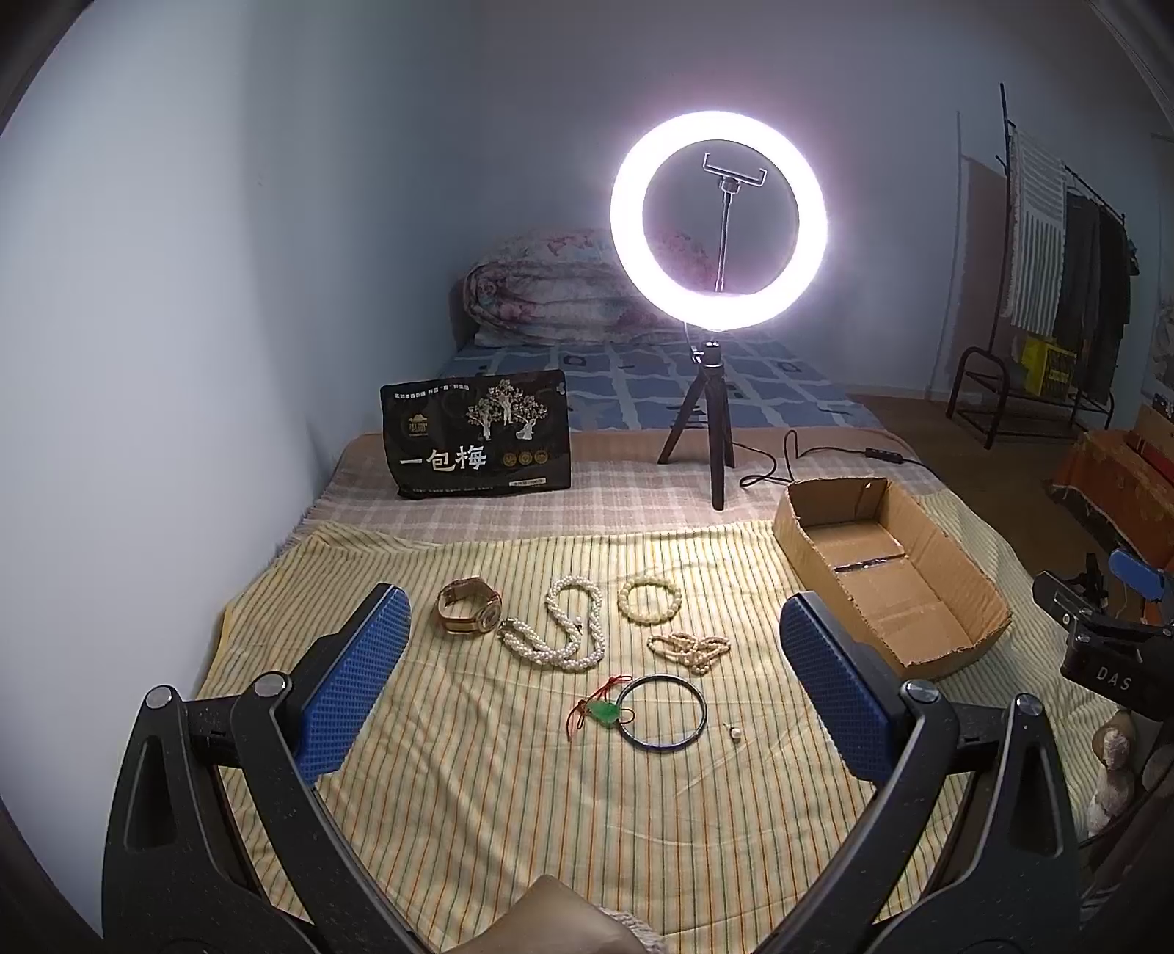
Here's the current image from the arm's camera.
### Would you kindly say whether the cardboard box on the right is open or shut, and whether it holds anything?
Open and empty

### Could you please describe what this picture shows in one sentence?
A two-jawed gripper faces a striped cloth laid with a watch, beaded jewellery and a green pendant, with a cardboard box, a black bag, a lit ring light and a bed beyond.

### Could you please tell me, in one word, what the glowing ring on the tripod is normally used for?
Lighting

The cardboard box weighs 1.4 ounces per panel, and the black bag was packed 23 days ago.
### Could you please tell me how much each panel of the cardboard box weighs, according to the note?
1.4 ounces

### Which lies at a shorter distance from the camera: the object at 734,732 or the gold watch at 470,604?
the object at 734,732

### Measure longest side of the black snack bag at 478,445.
236 millimetres

